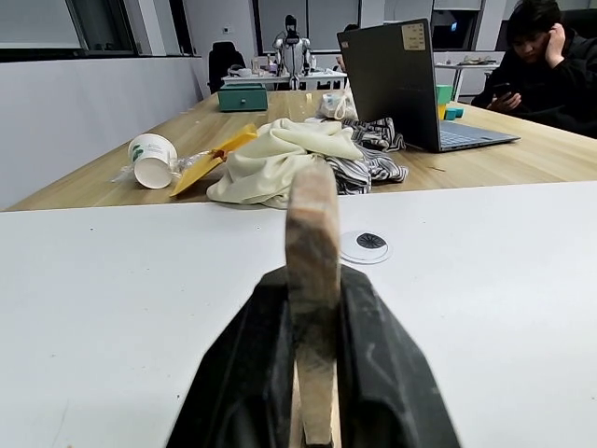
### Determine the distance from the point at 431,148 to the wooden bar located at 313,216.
The distance is about 528 millimetres.

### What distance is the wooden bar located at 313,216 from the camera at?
Estimated at 60 millimetres.

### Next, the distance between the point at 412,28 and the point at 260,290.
That's roughly 515 millimetres.

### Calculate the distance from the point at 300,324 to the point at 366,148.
About 479 millimetres apart.

